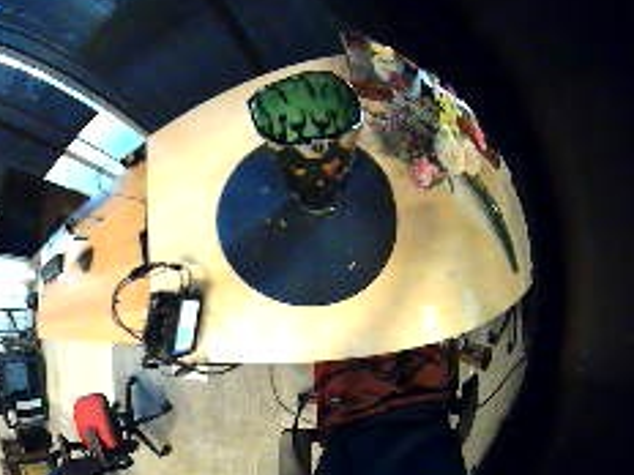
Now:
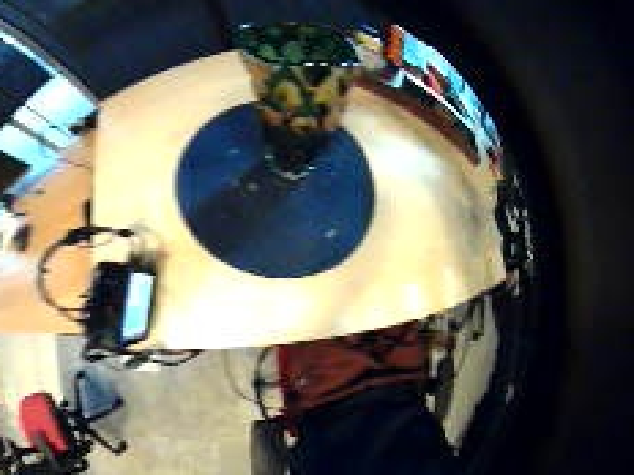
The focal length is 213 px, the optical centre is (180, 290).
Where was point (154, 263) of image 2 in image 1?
[200, 290]
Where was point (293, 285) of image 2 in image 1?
[319, 311]
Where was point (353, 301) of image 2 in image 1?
[373, 326]
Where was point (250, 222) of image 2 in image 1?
[280, 256]
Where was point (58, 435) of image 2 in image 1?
[108, 433]
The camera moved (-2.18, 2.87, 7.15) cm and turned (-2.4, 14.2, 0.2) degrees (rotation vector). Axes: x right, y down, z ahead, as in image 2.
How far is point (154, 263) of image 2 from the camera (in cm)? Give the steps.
Match in image 1: (200, 290)
Lens distortion: small
With the camera's turn undone = (200, 290) rotated by (2.4, -14.2, -0.2) degrees = (147, 281)
Disparity in y = 281 − 263 = 18 px
Pixels from centre = 281 − 290 = -9 px
Depth = (focal length × move down − pixels from centre × move ahead) ÷ disparity = (213 × 2.87 − (-9) × 7.15) ÷ 18 = (611.31 − (-64.35)) ÷ 18 = 675.66 ÷ 18 = 37.5 cm
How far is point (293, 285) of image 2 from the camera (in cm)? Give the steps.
Match in image 1: (319, 311)
Lens distortion: too large to triangulate
Depth by eye ≈ 29.5 cm
